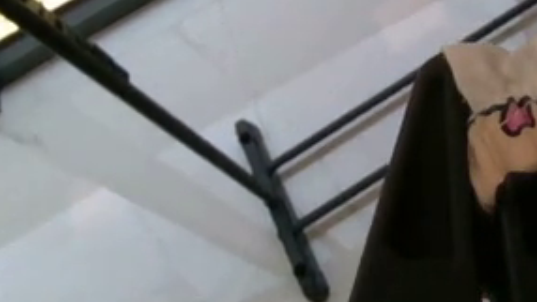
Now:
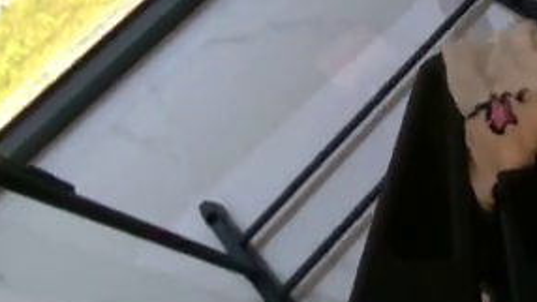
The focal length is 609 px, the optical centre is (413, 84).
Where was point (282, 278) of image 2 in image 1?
[299, 213]
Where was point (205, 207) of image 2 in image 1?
[241, 125]
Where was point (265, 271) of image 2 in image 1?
[285, 202]
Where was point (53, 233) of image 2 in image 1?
[93, 112]
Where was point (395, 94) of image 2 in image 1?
hidden
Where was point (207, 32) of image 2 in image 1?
out of view
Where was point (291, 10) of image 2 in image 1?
out of view
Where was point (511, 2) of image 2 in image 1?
out of view
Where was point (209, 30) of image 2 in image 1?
out of view
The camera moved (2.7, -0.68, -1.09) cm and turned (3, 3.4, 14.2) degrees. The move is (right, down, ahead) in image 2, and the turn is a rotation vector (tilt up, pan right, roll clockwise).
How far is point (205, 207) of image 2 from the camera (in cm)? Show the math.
Match in image 1: (241, 125)
Lens distortion: small
Corrected for the turn = (241, 125) rotated by (-3, -3.4, -14.2) degrees = (220, 205)
Parallax in x = 220 - 205 = 15 px
Pixels from centre = 220 - 413 = -193 px
Depth = (focal length * move right - pixels from centre * move ahead) / parallax = (609 * 2.7 - (-193) * (-1.09)) / 15 = (1644.3 - 210.37) / 15 = 1433.93 / 15 = 95.6 cm
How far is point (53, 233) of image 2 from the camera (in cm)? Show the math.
Match in image 1: (93, 112)
Lens distortion: small
Corrected for the turn = (93, 112) rotated by (-3, -3.4, -14.2) degrees = (65, 231)
Parallax in x = 65 - 53 = 12 px
Pixels from centre = 65 - 413 = -348 px
Depth = (focal length * move right - pixels from centre * move ahead) / parallax = (609 * 2.7 - (-348) * (-1.09)) / 12 = (1644.3 - 379.32) / 12 = 1264.98 / 12 = 105.4 cm
